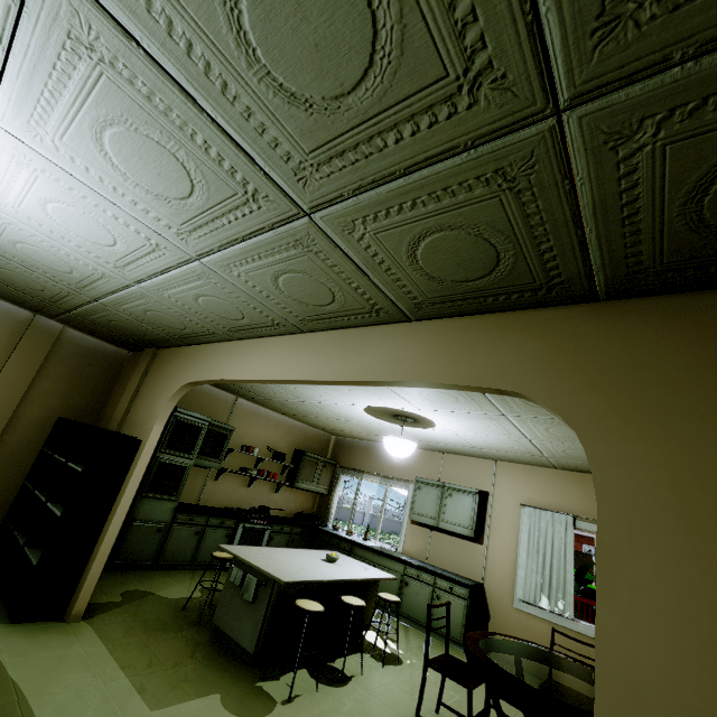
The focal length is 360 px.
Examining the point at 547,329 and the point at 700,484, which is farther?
the point at 547,329

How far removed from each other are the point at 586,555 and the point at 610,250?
26.4m

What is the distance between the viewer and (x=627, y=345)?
154cm

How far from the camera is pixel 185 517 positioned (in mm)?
5465

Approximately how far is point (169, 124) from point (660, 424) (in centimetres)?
217

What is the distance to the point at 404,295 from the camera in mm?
2039

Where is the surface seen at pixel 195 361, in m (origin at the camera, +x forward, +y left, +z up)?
(3.94, 1.79, -0.03)

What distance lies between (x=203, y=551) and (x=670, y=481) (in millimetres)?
6224

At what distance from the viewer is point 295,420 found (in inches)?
309

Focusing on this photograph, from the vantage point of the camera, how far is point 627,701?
1134mm

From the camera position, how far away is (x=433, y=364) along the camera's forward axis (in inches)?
82.4

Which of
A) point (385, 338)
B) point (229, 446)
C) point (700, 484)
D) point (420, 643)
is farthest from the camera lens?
point (229, 446)

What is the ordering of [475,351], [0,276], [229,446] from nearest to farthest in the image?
[475,351] < [0,276] < [229,446]

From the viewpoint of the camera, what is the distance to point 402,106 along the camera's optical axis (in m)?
1.07

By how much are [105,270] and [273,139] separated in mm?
2185

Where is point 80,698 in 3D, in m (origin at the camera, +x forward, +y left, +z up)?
(2.43, 1.88, -2.30)

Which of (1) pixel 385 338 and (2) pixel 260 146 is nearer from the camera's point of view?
(2) pixel 260 146

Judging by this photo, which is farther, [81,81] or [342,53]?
[81,81]

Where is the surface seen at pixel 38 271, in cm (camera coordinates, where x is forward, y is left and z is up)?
(312, 278, 75)

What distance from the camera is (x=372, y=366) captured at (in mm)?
2365

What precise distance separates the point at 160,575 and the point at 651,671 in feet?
18.8

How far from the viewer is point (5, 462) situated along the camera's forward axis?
4328mm

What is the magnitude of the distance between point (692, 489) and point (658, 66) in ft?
4.24
